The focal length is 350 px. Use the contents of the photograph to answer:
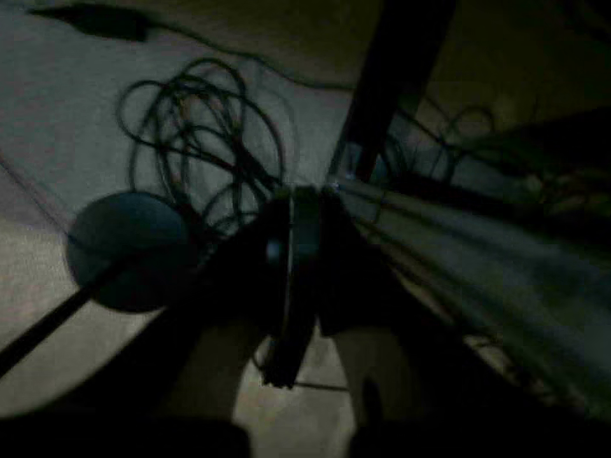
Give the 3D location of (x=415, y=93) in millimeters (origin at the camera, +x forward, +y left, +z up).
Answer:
(393, -124, 154)

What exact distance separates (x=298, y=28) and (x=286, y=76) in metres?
0.046

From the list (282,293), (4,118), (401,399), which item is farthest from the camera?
(4,118)

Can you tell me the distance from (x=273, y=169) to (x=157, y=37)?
0.167 metres

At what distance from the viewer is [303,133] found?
374 millimetres

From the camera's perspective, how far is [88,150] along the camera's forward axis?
0.347 meters

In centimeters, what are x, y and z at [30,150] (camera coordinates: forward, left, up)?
(34.1, 27.3, 7.8)

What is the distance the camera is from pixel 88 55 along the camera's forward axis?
328mm

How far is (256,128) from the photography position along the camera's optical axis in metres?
0.369

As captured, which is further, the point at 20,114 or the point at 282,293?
the point at 20,114

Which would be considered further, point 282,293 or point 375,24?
point 375,24

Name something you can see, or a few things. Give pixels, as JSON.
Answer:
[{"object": "round dark disc", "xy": [127, 252]}]

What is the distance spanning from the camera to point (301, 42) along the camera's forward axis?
13.83 inches

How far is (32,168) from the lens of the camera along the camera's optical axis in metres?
0.346

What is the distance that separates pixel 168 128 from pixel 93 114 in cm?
7.1

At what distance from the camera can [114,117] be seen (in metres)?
0.343

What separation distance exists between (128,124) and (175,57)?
3.19 inches

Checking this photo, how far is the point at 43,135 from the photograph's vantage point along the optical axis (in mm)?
340
